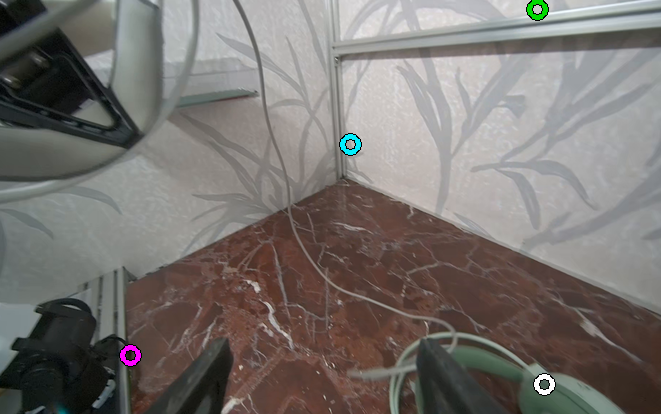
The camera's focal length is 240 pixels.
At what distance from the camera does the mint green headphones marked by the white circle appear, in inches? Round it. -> 11
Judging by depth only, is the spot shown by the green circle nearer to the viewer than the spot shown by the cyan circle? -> yep
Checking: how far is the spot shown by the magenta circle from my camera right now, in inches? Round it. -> 16
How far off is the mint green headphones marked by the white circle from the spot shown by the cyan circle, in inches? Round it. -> 29
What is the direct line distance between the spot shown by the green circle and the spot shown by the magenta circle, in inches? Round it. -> 35
